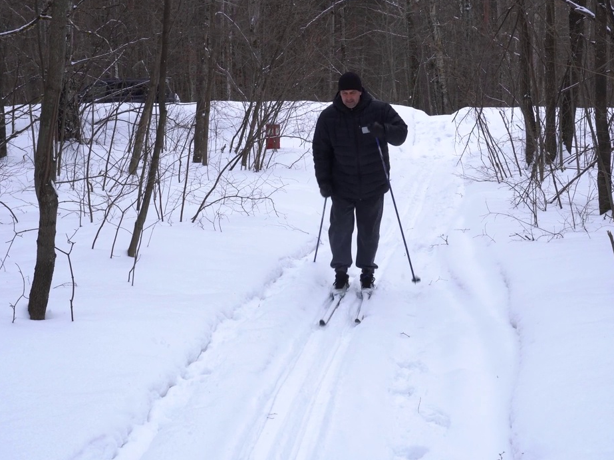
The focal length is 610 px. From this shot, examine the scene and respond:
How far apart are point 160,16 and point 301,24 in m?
2.85

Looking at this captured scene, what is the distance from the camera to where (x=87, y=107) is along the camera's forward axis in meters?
11.2

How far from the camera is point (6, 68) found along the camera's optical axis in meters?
13.3

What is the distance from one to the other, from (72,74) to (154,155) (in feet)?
13.7

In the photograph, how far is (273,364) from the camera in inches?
156

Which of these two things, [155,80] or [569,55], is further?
[569,55]

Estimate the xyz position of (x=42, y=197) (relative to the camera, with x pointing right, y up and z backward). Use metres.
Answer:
(-1.60, 0.20, -3.76)

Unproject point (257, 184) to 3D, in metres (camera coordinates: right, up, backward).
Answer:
(-0.89, 0.82, -10.92)

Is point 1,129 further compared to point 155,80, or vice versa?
point 1,129

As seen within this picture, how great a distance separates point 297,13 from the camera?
12.1 meters

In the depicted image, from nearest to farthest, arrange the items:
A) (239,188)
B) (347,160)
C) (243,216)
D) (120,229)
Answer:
(347,160), (120,229), (243,216), (239,188)

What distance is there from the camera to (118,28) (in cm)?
1190

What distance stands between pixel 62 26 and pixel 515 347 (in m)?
3.52

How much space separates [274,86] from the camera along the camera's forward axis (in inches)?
467

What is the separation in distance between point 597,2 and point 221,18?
904 cm

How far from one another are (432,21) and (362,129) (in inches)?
616

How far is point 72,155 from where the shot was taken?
11387mm

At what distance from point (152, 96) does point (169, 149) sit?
7.58 meters

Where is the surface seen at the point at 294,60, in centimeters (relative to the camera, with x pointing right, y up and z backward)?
(-25, 342, -1229)

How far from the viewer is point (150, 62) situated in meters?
13.6

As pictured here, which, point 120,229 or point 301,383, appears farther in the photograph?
point 120,229

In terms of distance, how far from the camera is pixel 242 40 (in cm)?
1249

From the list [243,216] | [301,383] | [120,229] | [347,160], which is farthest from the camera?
[243,216]
